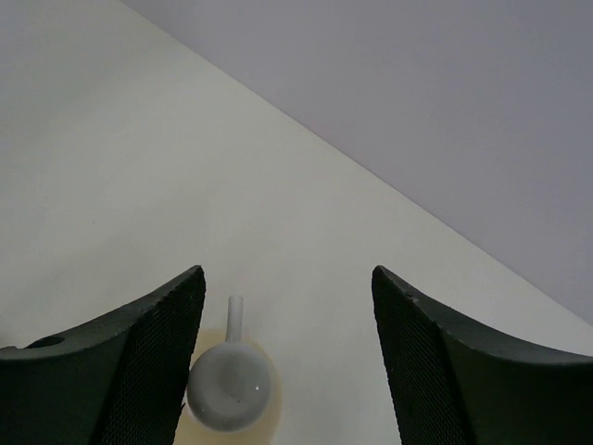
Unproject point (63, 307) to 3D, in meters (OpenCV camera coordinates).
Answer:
(-0.188, 0.066, 0.289)

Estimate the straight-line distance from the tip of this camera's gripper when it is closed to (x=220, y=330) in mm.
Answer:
190

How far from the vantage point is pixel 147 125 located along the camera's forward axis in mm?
398

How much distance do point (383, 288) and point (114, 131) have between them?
0.36 metres

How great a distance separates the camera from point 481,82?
1.019ft

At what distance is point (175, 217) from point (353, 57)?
236 millimetres

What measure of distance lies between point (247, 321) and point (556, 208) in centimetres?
31.6

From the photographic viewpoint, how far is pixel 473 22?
0.932 feet

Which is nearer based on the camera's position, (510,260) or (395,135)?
(395,135)

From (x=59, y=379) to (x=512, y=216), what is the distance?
0.42m

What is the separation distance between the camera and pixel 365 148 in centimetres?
42.9

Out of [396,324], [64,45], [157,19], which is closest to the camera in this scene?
[396,324]

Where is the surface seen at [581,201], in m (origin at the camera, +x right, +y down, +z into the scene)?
(0.265, -0.022, 0.333)

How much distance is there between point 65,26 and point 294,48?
11.33 inches

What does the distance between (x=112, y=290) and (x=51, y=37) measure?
327mm

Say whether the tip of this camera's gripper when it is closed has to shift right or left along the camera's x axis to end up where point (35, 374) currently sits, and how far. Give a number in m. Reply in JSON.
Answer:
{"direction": "left", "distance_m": 0.034}

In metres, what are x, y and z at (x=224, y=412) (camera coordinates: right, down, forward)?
(-0.024, 0.064, 0.123)

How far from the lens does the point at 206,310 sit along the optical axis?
319mm

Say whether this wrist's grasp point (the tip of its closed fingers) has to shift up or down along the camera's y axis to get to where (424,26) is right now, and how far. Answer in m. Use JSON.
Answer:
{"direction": "up", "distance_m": 0.189}

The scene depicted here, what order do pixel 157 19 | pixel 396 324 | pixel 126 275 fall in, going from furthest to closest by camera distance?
pixel 157 19 → pixel 126 275 → pixel 396 324

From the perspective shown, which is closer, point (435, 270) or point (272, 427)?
point (272, 427)

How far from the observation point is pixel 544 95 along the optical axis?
29.1 cm

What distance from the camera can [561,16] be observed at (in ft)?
0.83

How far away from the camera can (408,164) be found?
0.41 metres

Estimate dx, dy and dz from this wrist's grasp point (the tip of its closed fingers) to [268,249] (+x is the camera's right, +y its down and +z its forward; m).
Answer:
(-0.025, 0.004, 0.216)

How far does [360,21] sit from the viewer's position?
0.33 metres

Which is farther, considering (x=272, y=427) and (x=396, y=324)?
(x=272, y=427)
